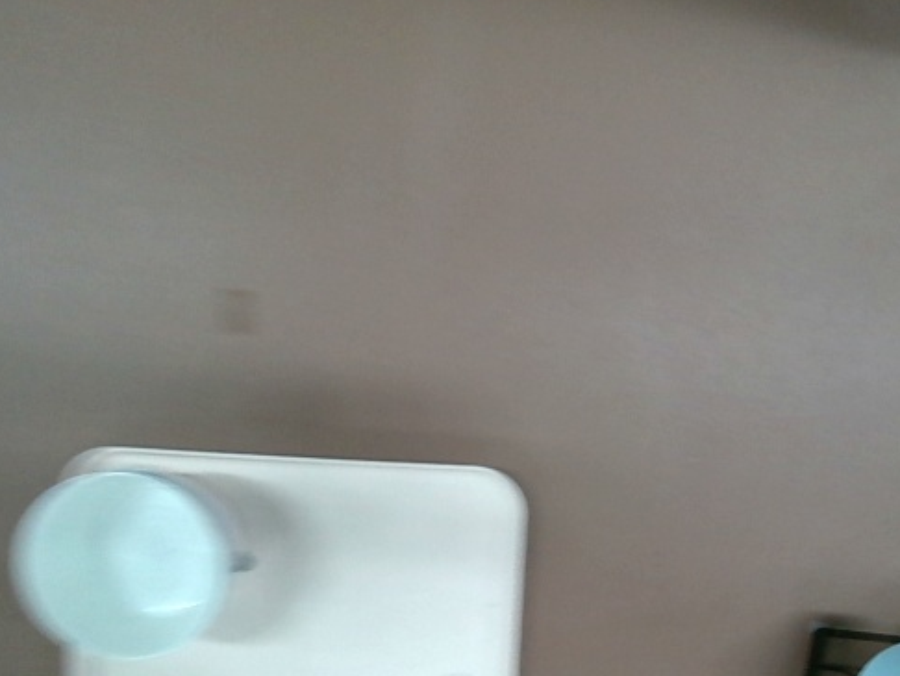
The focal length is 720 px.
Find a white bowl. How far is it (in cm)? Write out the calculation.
Pixel: (117, 562)
Endpoints: (123, 473), (123, 658)
Apparent span = 658 - 473 = 185 px
Physical span ~ 11.7 cm
Distance from the camera = focal length * physical span / apparent span = 720 * 11.7 / 185 = 45.5 cm
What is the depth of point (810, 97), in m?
0.483
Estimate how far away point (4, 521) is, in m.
0.486
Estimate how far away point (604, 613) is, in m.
0.523
